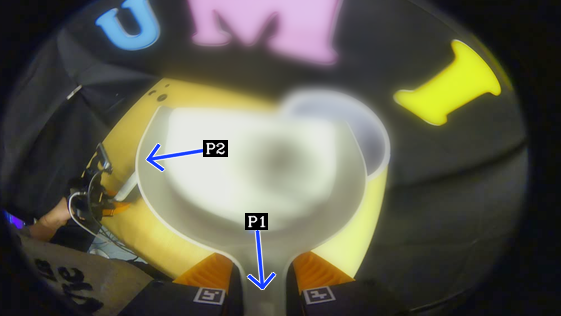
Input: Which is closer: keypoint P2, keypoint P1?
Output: Keypoint P1.
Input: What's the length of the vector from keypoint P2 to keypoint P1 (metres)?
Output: 0.14 m.
